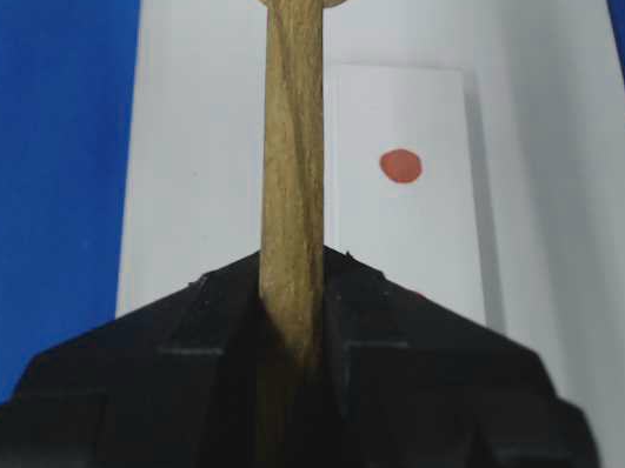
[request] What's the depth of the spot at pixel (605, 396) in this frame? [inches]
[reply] 12.2
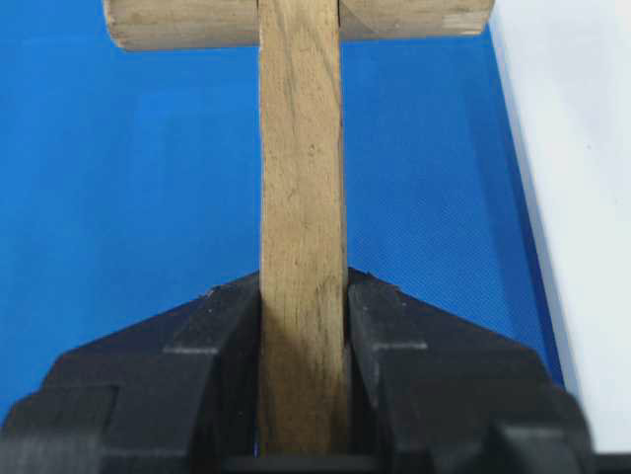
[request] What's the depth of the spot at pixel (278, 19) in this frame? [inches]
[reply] 5.4
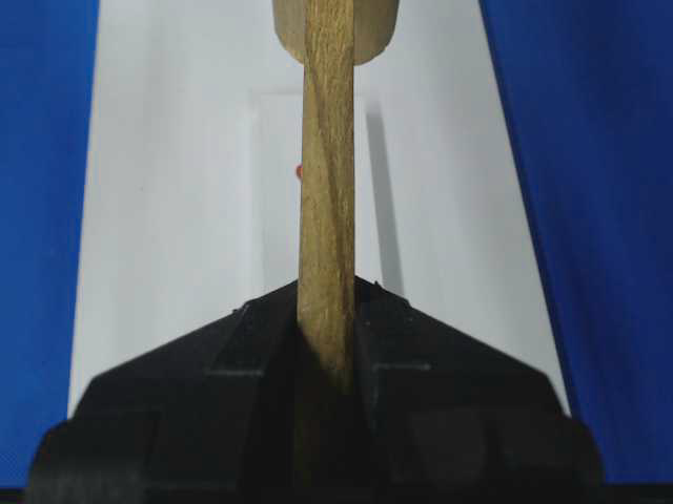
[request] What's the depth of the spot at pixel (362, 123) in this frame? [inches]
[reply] 14.3
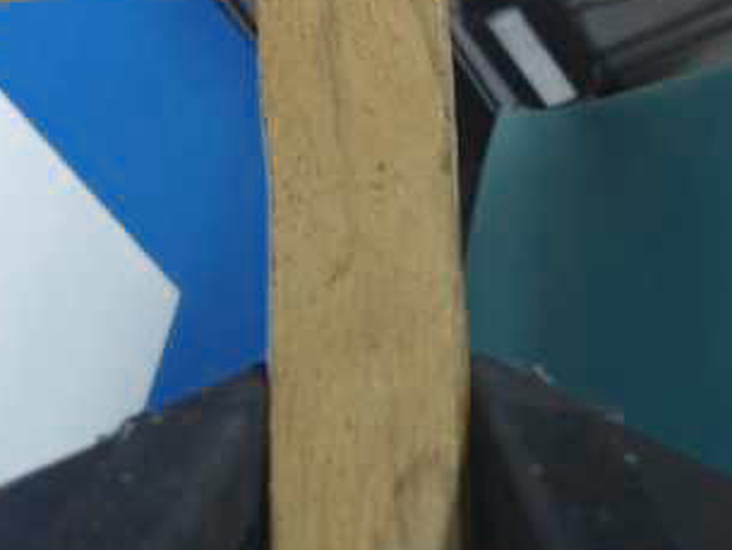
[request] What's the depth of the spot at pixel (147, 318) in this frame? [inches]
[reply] 21.8
